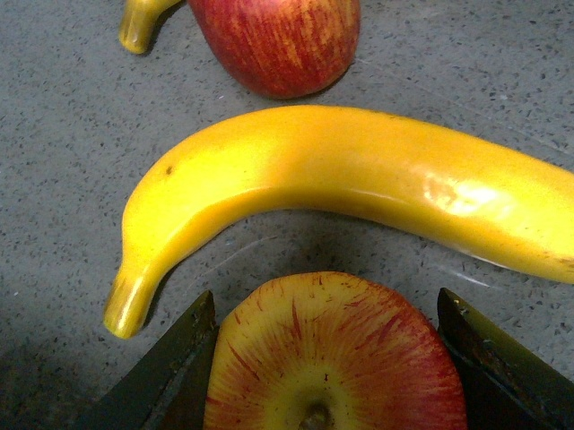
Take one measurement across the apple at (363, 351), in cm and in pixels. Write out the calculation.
Physical size ≈ 5.1 cm
Edge pixels: (215, 351), (447, 351)
Apparent size = 447 − 215 = 232 px
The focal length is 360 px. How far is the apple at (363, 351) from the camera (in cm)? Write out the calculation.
Distance from the camera = focal length × physical size ÷ apparent size = 360 × 5.1 ÷ 232 = 7.9 cm
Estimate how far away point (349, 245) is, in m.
0.15
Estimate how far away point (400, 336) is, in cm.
7.5
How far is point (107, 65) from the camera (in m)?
0.21
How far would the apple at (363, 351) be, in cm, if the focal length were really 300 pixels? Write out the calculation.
Distance from the camera = focal length × physical size ÷ apparent size = 300 × 5.1 ÷ 232 = 6.6 cm
